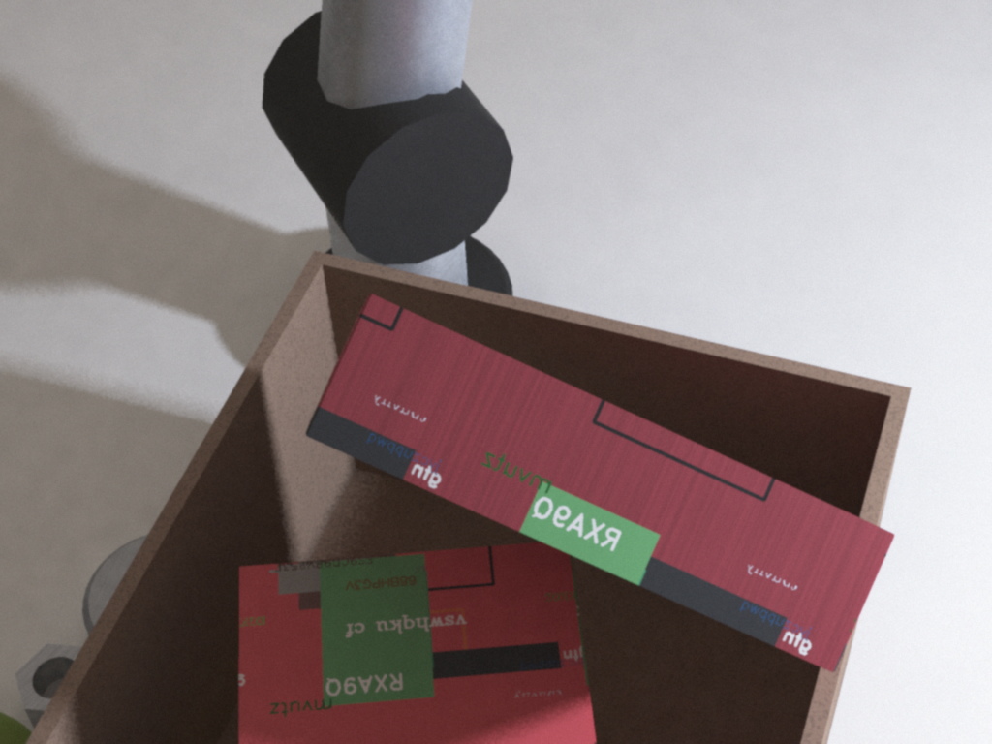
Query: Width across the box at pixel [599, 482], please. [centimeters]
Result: 5.5 cm
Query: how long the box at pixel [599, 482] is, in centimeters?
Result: 21.0 cm
